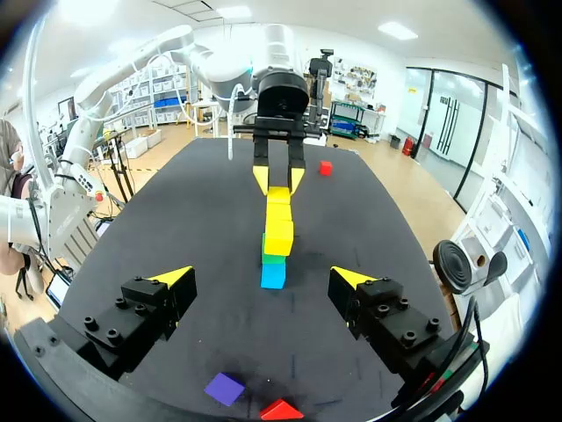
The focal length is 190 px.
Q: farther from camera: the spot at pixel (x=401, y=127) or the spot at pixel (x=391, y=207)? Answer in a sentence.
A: Between the spot at pixel (x=391, y=207) and the spot at pixel (x=401, y=127), the one that lies farther from the camera is the spot at pixel (x=401, y=127).
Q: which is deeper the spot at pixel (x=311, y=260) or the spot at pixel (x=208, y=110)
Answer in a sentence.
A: Ranking the spot at pixel (x=311, y=260) and the spot at pixel (x=208, y=110) by depth, the farther comes out as the spot at pixel (x=208, y=110).
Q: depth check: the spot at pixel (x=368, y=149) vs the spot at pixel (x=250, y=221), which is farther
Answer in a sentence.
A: Of the spot at pixel (x=368, y=149) and the spot at pixel (x=250, y=221), the one sitting further away is the spot at pixel (x=368, y=149).
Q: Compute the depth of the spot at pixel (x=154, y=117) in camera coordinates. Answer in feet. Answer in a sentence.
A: The distance from the camera to the spot at pixel (x=154, y=117) is 12.0 feet.
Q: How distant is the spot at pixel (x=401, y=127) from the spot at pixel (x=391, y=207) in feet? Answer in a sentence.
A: A straight line from the spot at pixel (x=391, y=207) to the spot at pixel (x=401, y=127) would be 16.3 feet long.
